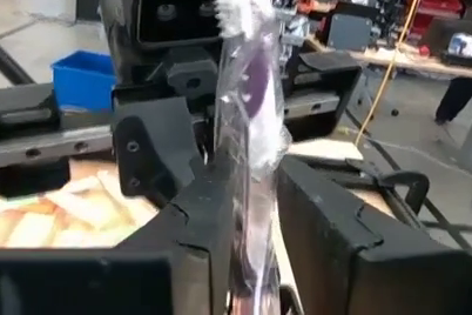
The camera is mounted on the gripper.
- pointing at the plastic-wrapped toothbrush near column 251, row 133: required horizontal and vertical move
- left by 0.0 cm; up by 1.0 cm
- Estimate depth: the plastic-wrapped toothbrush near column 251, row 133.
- 10.8 cm
